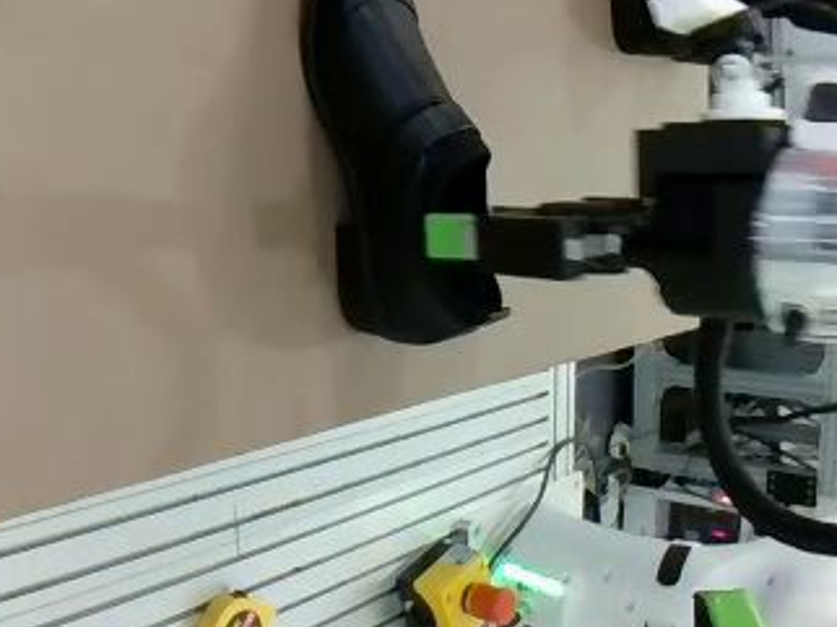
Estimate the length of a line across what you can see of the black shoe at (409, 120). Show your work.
Physical size ≈ 8.2 cm
Edges: (329, 133), (462, 112)
Apparent size = √((462 - 329)² + (133 - 112)²) = 135 px
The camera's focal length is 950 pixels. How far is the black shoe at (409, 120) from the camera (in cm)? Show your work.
Depth = focal length · physical size / apparent size = 950 · 8.2 / 135 = 57.7 cm
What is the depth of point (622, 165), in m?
0.890
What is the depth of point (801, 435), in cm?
274.3
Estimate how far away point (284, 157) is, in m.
0.548
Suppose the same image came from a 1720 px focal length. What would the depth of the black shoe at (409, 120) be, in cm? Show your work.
Depth = focal length · physical size / apparent size = 1720 · 8.2 / 135 = 104.5 cm
